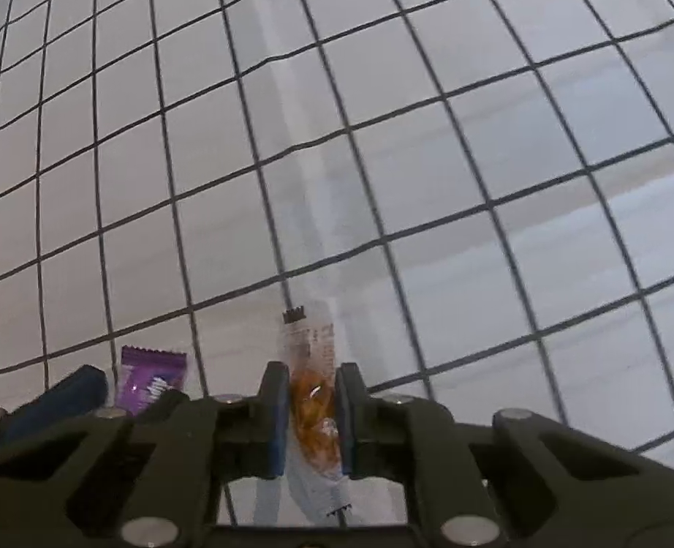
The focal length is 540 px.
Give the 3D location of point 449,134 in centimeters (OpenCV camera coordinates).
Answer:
(4.0, -4.8, 18.3)

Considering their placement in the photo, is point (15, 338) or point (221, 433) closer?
point (221, 433)

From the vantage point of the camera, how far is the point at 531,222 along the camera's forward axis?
6.62 inches

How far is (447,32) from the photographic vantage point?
195 millimetres

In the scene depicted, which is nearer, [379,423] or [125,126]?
[379,423]

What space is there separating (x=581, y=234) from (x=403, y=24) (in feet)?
0.355

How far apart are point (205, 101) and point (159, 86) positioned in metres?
0.028

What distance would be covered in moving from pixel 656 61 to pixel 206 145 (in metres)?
0.180

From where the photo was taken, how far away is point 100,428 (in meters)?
0.080

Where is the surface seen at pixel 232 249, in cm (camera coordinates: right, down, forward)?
(-3.8, -0.9, 19.3)

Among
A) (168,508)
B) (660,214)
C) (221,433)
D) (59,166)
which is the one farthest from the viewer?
(59,166)

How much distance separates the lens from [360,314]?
6.88 inches

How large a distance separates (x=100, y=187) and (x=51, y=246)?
3.5 cm

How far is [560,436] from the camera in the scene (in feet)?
0.264

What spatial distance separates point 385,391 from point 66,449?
0.107m

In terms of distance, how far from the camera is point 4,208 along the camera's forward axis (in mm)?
233

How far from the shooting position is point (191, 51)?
0.226 metres

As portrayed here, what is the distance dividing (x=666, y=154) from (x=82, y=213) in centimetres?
23.2

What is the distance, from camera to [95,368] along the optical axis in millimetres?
181

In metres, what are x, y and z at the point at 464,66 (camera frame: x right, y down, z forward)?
(0.048, -0.077, 0.189)

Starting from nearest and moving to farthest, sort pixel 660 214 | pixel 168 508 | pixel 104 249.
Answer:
pixel 168 508 → pixel 660 214 → pixel 104 249

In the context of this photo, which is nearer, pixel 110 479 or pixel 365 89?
pixel 110 479

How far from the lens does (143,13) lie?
243 mm
